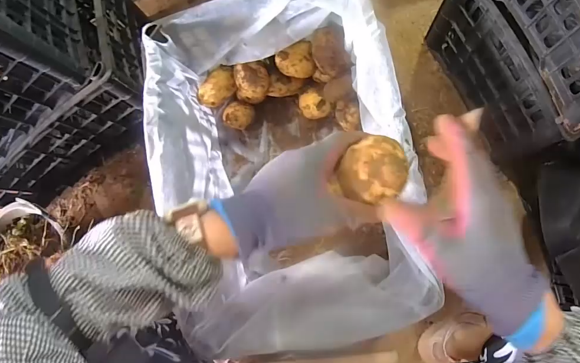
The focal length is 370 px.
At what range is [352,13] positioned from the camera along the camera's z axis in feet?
1.576

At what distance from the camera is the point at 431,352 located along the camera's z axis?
60.8 cm

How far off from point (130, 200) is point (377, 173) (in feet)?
2.343

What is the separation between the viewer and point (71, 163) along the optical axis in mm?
760

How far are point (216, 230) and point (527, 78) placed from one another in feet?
1.651

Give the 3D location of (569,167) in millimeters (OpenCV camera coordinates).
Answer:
(442, -35, 458)

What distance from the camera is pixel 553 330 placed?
19.9 cm

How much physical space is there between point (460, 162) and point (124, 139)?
2.646 ft

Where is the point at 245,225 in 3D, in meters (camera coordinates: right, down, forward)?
(-0.036, 0.034, 0.287)

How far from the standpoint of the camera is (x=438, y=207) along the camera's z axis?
0.795 ft

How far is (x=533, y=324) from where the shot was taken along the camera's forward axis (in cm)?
20.3

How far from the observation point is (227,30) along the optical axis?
55.8 cm

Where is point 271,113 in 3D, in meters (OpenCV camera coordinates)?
(-0.042, -0.145, 0.767)

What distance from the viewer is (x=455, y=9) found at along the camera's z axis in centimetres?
58.5

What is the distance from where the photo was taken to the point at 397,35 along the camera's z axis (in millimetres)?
795
